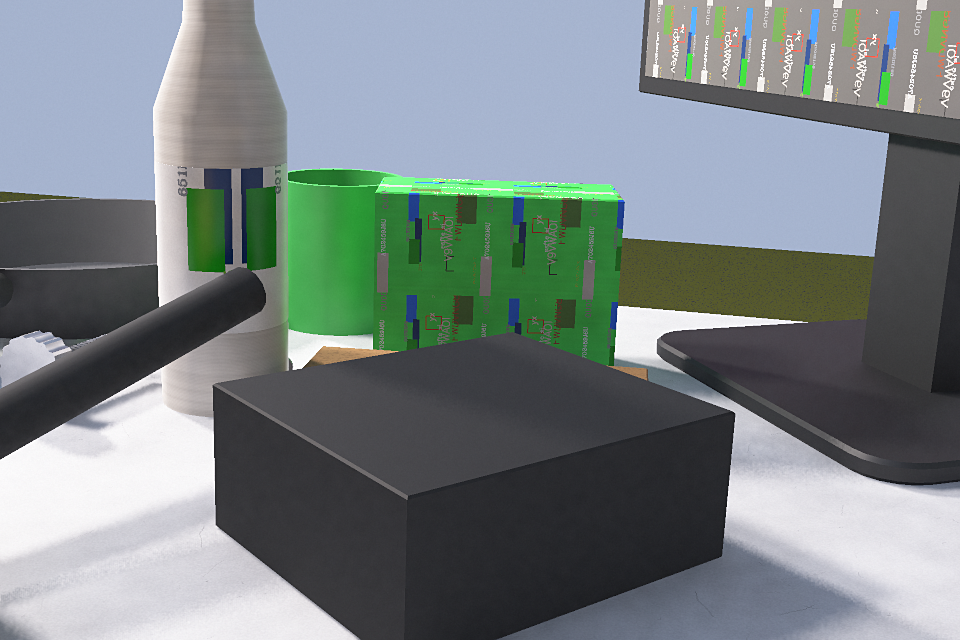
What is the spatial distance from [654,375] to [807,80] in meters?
0.185

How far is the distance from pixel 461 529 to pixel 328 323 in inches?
14.22

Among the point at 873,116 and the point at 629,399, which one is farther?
the point at 873,116

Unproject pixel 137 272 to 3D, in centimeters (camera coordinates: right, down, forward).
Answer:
(-18.7, -2.6, 65.3)

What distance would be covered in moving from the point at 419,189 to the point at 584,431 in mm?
251

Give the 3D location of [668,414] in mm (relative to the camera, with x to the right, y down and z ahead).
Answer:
(64, 32, 408)

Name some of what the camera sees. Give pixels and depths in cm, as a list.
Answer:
- mug [331,250]: 68.2 cm

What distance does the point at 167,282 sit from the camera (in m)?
0.545

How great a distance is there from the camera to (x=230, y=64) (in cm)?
52.1

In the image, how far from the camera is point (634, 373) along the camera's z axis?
0.574 m

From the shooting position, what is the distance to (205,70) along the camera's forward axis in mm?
519

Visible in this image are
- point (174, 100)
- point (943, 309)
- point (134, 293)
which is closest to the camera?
point (174, 100)

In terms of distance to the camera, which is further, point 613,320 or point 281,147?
point 613,320

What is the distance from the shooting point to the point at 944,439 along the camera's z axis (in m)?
0.529

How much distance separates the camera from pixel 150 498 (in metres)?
0.460

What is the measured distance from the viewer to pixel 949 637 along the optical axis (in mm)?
378

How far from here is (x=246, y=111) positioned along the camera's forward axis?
0.523 m

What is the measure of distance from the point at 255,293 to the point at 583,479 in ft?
0.641
